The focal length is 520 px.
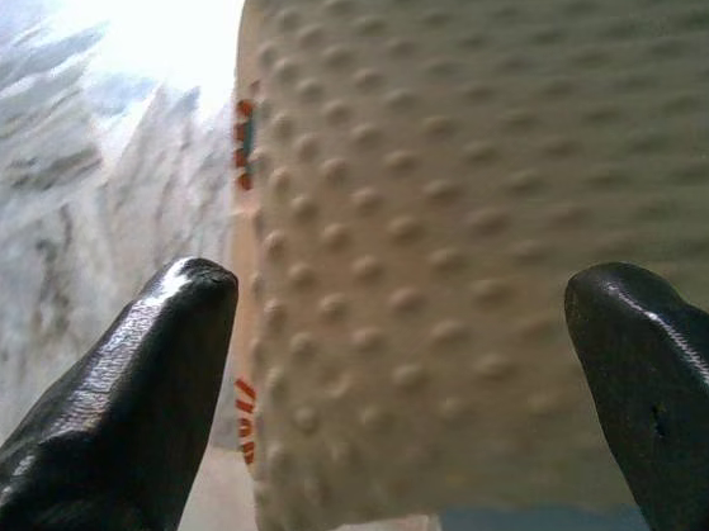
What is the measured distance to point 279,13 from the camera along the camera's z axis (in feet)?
0.716

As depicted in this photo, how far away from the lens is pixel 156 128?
0.895 m

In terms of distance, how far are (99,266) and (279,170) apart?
0.691 metres

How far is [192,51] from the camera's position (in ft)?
3.181

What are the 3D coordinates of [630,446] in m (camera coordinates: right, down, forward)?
(0.043, 0.028, 0.078)

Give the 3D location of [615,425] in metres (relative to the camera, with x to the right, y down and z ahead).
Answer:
(0.043, 0.026, 0.084)

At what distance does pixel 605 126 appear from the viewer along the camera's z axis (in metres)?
0.165

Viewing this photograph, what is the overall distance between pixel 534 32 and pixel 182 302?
167 millimetres

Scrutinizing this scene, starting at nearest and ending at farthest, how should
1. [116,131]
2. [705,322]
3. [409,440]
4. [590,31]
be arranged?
1. [705,322]
2. [409,440]
3. [590,31]
4. [116,131]

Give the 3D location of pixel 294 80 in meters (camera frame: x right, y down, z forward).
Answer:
(-0.024, -0.074, 0.206)

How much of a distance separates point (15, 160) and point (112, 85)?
21.9 centimetres

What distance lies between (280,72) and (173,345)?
0.542 ft

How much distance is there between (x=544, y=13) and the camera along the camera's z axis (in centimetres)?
18.7

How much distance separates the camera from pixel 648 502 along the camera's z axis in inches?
2.90

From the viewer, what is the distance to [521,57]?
7.18 inches

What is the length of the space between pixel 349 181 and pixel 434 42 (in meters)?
0.064

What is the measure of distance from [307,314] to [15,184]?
0.959 meters

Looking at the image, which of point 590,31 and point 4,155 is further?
point 4,155

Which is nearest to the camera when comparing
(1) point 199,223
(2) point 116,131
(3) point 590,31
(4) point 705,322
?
(4) point 705,322

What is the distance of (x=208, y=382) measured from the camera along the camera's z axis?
0.086m

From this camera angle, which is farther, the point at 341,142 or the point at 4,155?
the point at 4,155

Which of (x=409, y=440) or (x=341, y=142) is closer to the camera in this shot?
(x=409, y=440)

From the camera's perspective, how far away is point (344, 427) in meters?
0.159
